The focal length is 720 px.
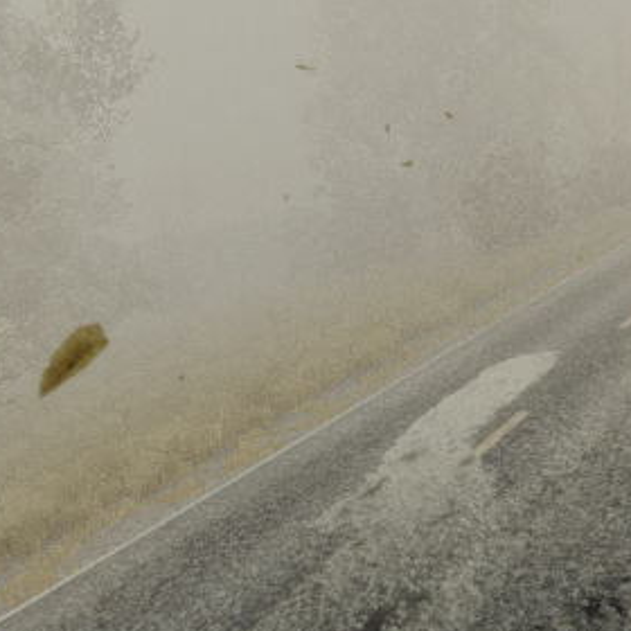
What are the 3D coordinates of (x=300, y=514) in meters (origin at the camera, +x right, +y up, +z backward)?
(-0.10, -2.01, -7.70)

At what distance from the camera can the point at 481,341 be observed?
1349 cm

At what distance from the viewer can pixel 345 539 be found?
22.1ft

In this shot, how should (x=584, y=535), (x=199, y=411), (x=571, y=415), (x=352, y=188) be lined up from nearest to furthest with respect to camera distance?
1. (x=584, y=535)
2. (x=571, y=415)
3. (x=199, y=411)
4. (x=352, y=188)

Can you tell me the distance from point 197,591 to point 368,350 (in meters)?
8.67

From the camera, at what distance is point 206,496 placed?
964cm

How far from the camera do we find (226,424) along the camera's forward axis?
1330cm

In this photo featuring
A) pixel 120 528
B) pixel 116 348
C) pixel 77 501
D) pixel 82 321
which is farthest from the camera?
pixel 116 348

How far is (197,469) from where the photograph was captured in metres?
11.6

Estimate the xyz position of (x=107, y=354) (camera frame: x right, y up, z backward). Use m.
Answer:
(-8.34, -1.45, -31.19)

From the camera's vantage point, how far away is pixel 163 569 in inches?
299

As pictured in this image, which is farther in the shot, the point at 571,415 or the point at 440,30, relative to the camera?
the point at 440,30

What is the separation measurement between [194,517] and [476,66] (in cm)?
2905

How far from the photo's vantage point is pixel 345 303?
82.4 feet

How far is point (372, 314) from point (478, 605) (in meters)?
15.2

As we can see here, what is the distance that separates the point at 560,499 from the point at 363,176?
3231 cm

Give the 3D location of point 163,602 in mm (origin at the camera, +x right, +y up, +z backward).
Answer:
(-1271, -2465, -6765)

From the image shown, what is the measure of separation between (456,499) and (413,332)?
10925mm

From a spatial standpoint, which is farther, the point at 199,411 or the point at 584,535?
the point at 199,411

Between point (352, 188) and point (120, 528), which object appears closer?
point (120, 528)

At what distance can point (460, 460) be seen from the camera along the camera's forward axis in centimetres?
768

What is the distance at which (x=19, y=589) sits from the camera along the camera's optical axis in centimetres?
904

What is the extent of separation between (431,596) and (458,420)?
3888 millimetres
